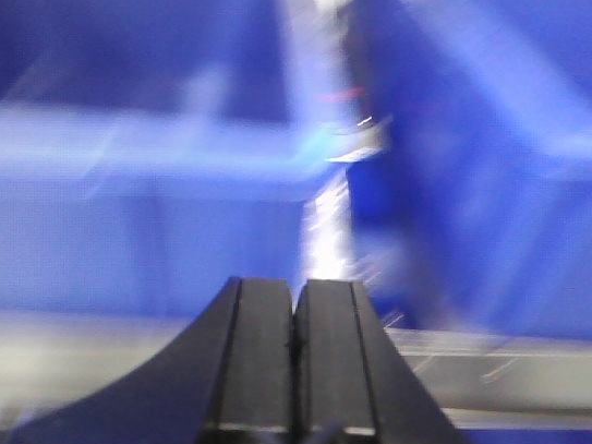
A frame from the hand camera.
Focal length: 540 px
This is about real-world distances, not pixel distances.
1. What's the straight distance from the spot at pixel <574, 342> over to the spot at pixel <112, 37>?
~562 millimetres
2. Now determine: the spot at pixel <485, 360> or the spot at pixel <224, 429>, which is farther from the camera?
the spot at pixel <485, 360>
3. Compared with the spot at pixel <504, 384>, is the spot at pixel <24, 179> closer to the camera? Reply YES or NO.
YES
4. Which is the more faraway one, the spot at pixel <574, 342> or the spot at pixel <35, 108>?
the spot at pixel <35, 108>
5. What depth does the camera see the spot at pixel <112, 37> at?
~626 millimetres
